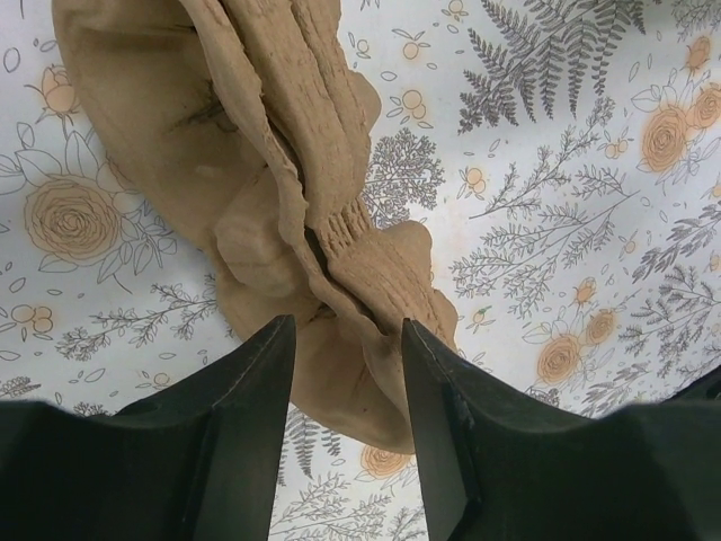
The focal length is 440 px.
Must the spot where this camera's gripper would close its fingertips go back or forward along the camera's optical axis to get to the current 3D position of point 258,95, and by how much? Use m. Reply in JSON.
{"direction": "back", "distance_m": 0.033}

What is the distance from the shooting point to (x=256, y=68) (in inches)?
4.65

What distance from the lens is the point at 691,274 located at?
35.5 cm

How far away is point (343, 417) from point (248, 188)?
112 mm

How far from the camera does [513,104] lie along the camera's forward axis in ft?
0.85

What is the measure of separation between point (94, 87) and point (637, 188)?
1.091 ft

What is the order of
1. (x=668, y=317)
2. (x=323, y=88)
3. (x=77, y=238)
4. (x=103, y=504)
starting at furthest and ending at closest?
(x=668, y=317), (x=77, y=238), (x=323, y=88), (x=103, y=504)

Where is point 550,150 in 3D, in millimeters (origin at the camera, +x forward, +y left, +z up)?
(276, -125, 78)

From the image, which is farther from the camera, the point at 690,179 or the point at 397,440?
the point at 690,179

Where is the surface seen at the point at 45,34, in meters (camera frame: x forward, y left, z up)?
(0.180, 0.126, 0.099)

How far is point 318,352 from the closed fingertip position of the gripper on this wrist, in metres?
0.07

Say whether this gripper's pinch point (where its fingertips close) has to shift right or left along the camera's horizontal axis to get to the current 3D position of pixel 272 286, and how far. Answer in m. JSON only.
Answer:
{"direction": "left", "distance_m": 0.030}

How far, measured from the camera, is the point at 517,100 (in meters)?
0.26

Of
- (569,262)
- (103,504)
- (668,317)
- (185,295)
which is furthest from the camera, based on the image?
(668,317)

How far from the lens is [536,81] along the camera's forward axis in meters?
0.26

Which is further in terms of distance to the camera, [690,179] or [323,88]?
[690,179]

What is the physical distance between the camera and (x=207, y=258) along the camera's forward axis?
22.7cm

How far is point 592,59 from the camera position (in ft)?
0.87

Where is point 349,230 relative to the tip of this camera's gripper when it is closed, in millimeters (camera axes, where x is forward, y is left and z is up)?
(12, -1, 34)

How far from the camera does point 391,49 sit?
227mm

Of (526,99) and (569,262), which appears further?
(569,262)

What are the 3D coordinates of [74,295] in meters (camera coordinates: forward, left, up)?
(0.213, 0.135, -0.010)

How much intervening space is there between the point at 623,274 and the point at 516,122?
0.507 ft

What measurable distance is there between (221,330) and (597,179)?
0.854 ft

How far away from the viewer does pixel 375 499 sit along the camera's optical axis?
31.6 centimetres

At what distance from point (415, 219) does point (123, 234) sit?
0.15m
